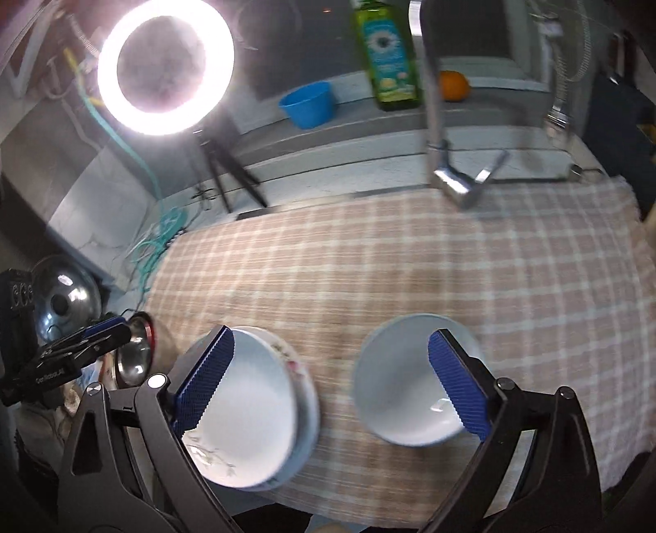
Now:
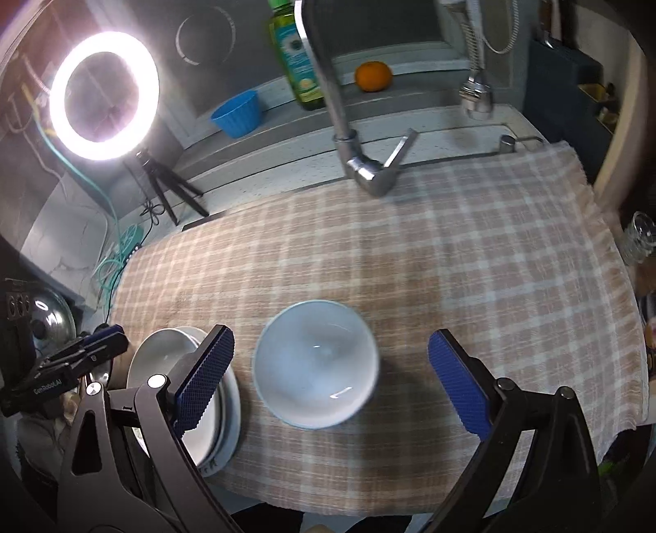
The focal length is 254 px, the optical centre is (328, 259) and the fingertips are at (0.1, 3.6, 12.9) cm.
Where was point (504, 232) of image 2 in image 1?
[573, 259]
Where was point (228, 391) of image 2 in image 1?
[304, 402]
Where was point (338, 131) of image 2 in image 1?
[433, 139]
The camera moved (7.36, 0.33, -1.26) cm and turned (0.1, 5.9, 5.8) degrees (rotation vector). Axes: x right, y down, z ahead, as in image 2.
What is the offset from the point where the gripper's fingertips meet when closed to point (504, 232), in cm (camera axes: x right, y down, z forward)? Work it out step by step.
Same point in image 1: (573, 259)
Lens distortion: too large to triangulate
Depth ≈ 24.3 cm
Right of the camera ≈ 20.6 cm
Down from the camera ≈ -3.2 cm
Offset = (right, down, depth) - fingertips = (20.6, -3.2, 24.3) - (0.1, 3.6, 12.9) = (20.5, -6.8, 11.4) cm
Would the fingertips close on that exact spot? no
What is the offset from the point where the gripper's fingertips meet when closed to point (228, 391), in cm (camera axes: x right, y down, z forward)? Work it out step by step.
Same point in image 1: (304, 402)
Lens distortion: too large to triangulate
Depth ≈ 22.3 cm
Right of the camera ≈ -10.5 cm
Down from the camera ≈ 13.8 cm
Offset = (right, down, depth) - fingertips = (-10.5, 13.8, 22.3) - (0.1, 3.6, 12.9) = (-10.6, 10.2, 9.4) cm
Would the fingertips close on that exact spot? no
